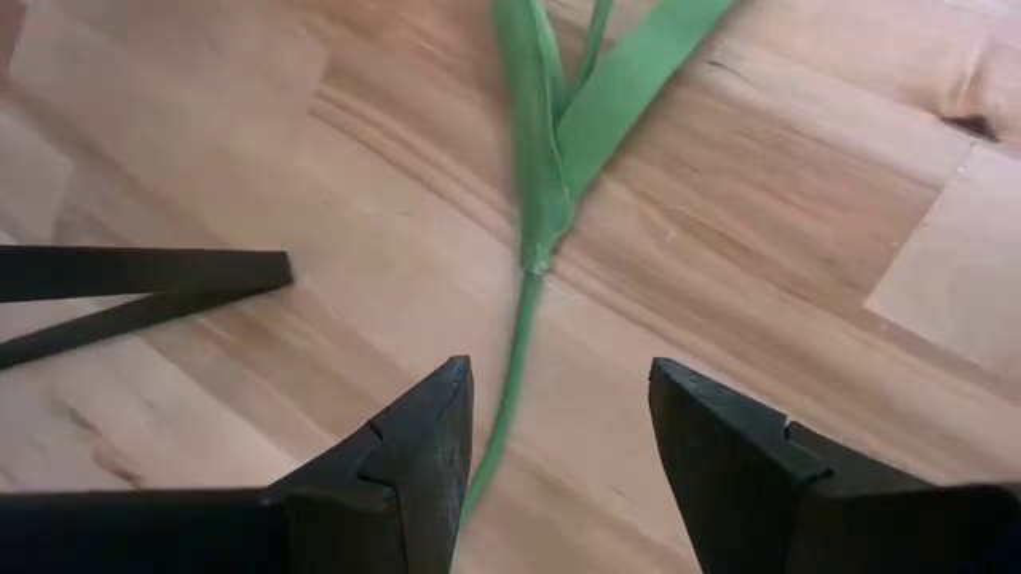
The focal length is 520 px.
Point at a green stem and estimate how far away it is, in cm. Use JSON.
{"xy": [530, 292], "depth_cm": 14.9}
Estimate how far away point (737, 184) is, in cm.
13.3
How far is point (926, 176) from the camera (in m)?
0.121
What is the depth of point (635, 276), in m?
0.142
